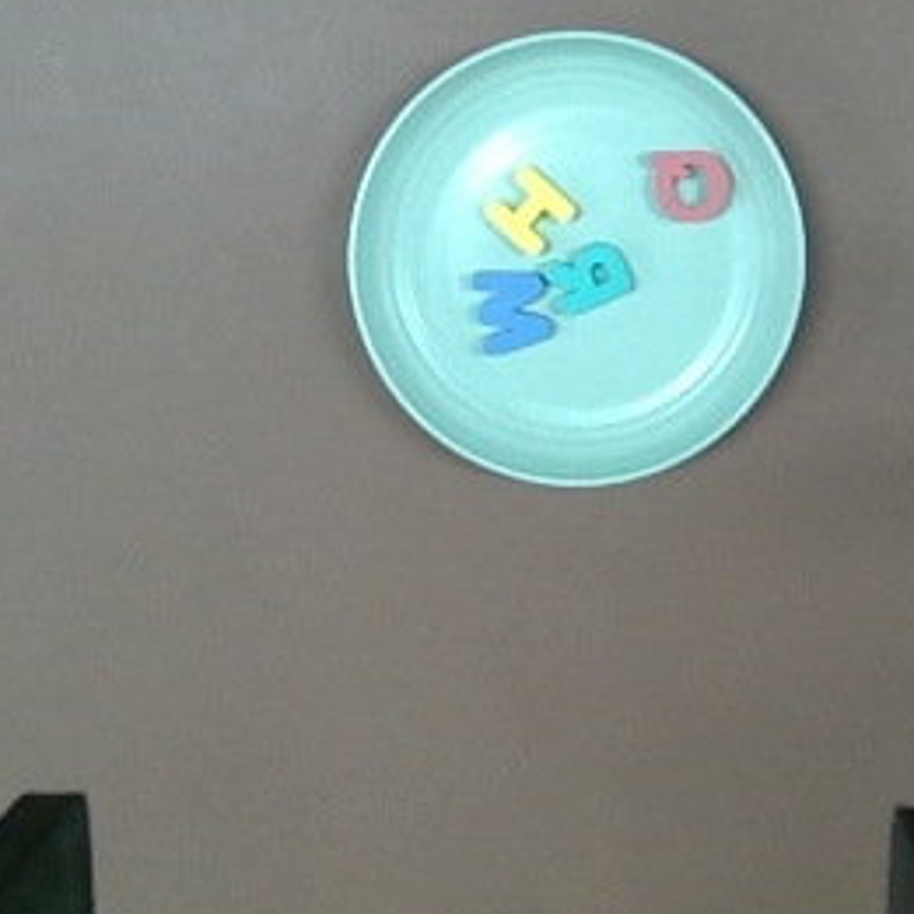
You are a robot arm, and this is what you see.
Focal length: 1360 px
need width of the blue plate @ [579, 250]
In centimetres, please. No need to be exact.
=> 20
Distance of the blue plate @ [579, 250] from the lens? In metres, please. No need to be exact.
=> 0.61
